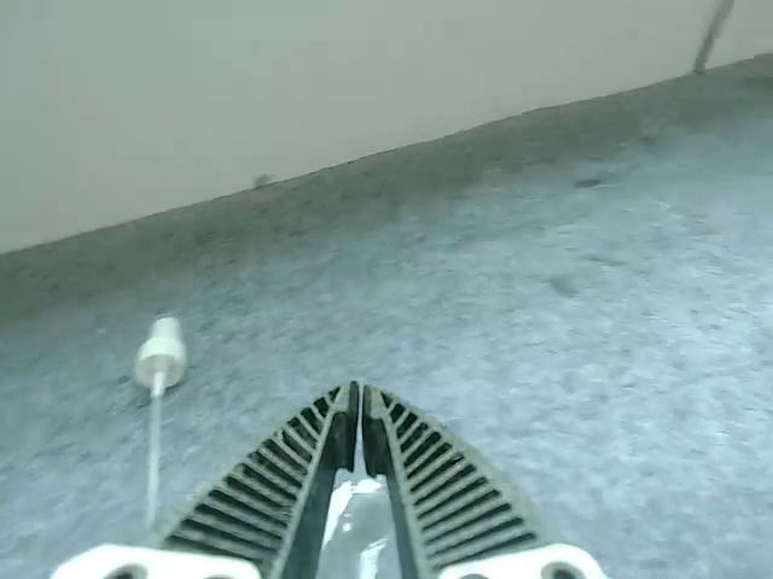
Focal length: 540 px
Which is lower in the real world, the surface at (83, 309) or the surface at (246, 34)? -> the surface at (83, 309)
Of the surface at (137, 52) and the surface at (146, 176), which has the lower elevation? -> the surface at (146, 176)
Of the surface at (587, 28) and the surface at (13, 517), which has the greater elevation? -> the surface at (587, 28)
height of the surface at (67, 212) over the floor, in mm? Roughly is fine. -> approximately 18 mm
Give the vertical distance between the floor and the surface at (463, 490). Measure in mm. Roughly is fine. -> approximately 115 mm
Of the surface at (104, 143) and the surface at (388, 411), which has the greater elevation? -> the surface at (388, 411)
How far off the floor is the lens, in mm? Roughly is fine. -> approximately 202 mm
